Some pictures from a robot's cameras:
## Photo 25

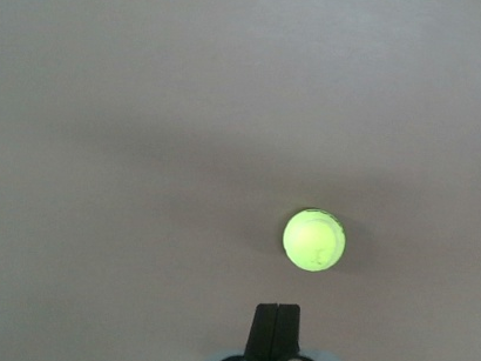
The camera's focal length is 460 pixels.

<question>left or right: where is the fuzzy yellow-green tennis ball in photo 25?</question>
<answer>right</answer>
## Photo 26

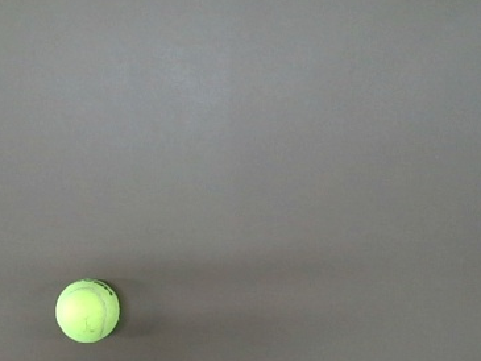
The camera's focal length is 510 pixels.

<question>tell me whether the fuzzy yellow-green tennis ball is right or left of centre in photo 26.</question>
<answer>left</answer>
